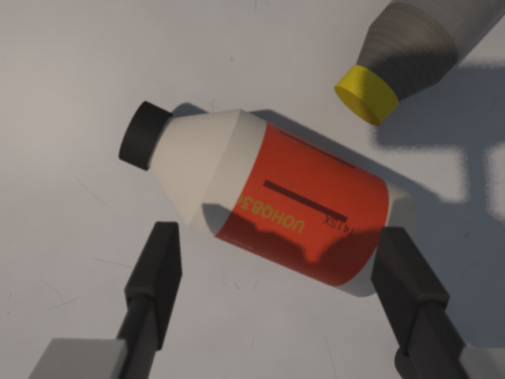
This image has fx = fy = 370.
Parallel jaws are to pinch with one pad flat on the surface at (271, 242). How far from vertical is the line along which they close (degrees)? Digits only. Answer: 31
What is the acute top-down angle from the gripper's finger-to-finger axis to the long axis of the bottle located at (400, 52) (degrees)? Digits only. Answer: 50
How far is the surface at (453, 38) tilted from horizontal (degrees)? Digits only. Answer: 17
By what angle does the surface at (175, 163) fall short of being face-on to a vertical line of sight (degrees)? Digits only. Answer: 34
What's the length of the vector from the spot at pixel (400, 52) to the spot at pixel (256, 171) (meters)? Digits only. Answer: 0.086
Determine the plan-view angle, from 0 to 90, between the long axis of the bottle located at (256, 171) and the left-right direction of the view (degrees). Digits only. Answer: 26
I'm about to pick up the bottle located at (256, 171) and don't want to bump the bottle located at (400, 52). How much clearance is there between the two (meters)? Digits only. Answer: 0.023
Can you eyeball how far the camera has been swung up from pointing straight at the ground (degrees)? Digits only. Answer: 13
